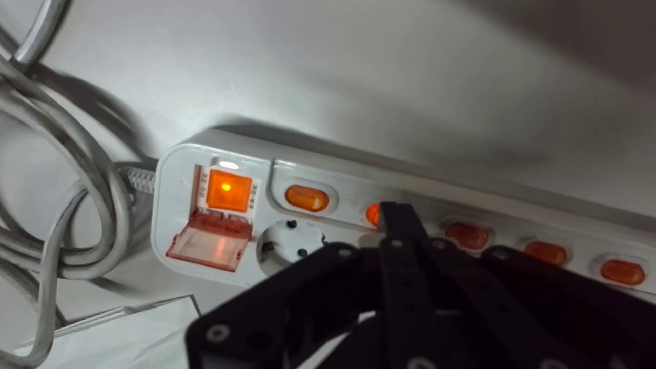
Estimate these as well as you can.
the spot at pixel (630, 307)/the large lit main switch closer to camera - the spot at pixel (630, 307)
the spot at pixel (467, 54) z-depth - 20 centimeters
